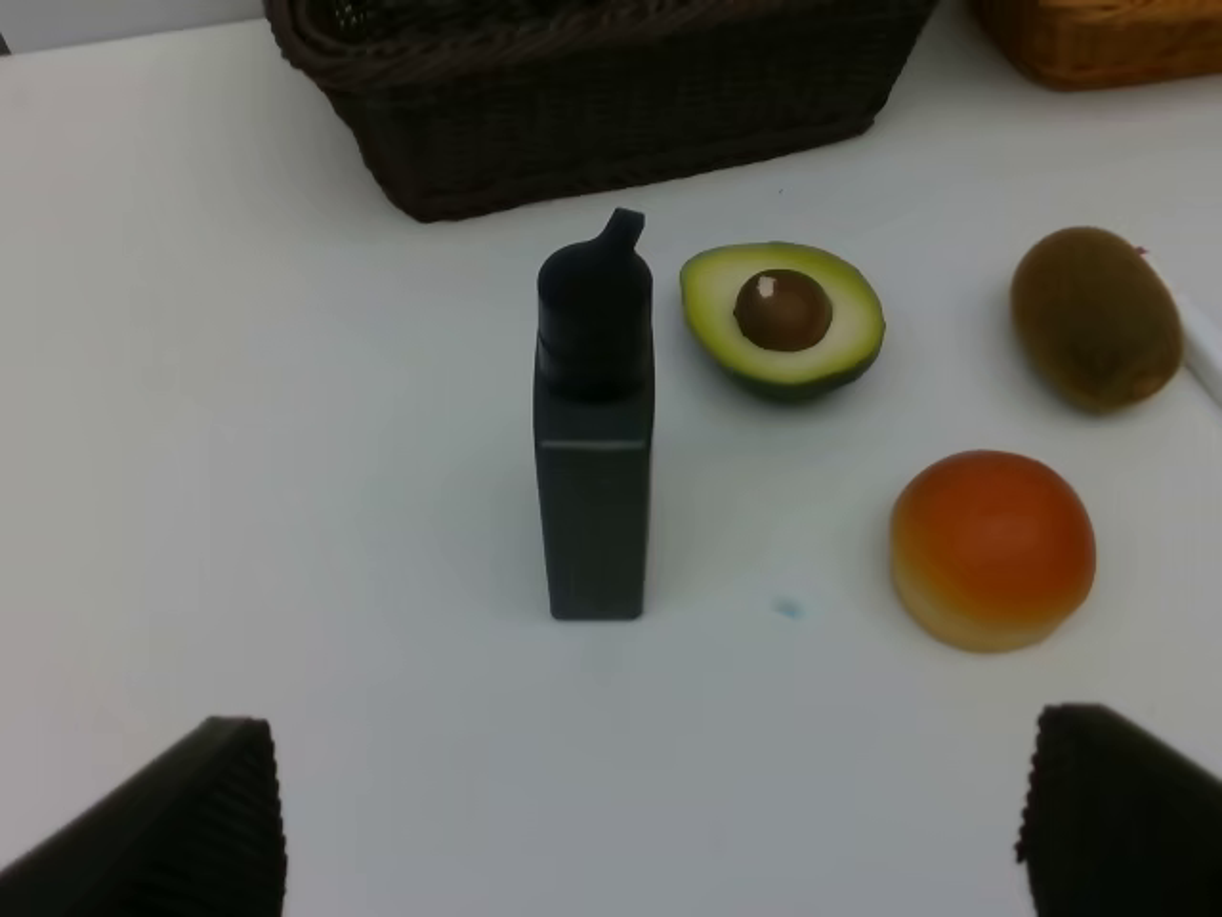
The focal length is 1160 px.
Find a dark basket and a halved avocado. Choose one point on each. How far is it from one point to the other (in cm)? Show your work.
Dark basket: pixel (482, 106), depth ≈ 49.0 cm
Halved avocado: pixel (783, 314), depth ≈ 46.1 cm
Difference across the image ≈ 15.2 cm
Depth difference = 49.0 − 46.1 = 2.9 cm
Distance = √(difference across the image² + depth difference²) = √(15.2² + 2.9²) = 15.5 cm
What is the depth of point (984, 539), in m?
0.392
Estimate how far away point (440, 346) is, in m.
0.511
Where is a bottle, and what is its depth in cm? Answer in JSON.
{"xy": [596, 285], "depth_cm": 29.0}
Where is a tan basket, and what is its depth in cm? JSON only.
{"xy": [1066, 42], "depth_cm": 57.9}
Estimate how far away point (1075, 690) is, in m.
0.408
